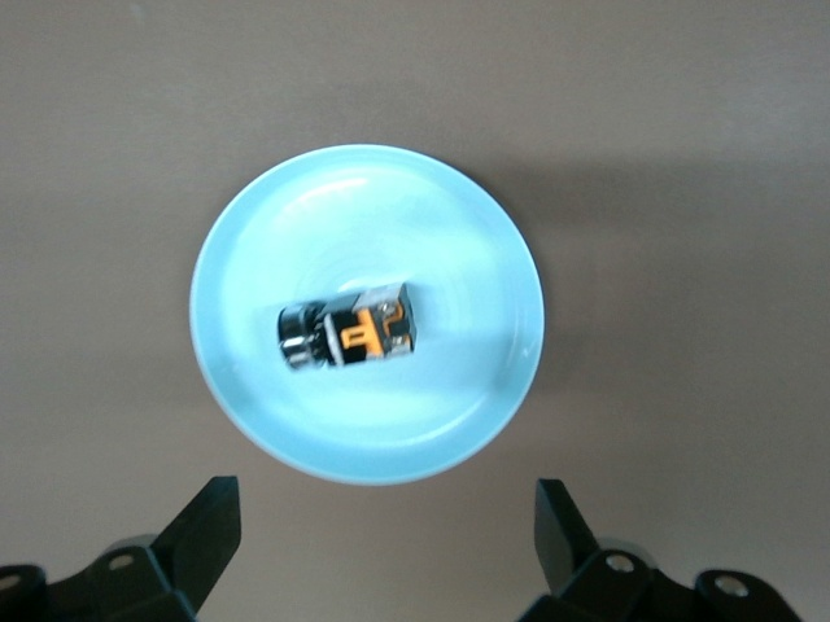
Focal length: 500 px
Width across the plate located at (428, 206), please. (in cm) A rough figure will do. 19 centimeters.
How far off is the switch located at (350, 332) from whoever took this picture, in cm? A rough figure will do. 25 centimeters.
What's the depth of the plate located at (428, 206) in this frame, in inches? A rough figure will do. 10 inches.
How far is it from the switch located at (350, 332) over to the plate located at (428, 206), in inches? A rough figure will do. 3 inches.
